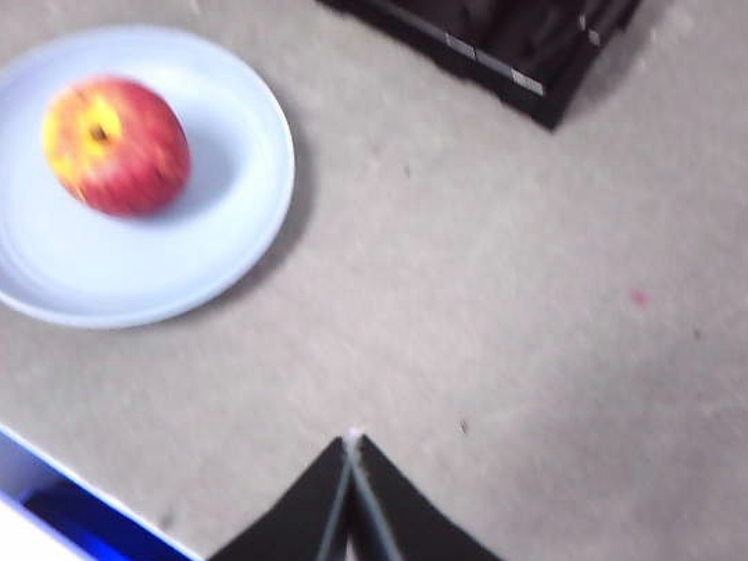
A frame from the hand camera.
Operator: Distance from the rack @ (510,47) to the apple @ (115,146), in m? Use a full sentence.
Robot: The apple @ (115,146) and the rack @ (510,47) sit about 0.256m from each other.
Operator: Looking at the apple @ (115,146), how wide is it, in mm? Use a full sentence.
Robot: The breadth of the apple @ (115,146) is about 67mm.
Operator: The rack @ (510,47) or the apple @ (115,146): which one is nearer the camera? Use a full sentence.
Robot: The rack @ (510,47) and the apple @ (115,146) differ in depth, and the closer of them is the apple.
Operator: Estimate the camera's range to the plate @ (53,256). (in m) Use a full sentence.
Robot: Measured from the camera, the plate @ (53,256) is 0.364m away.
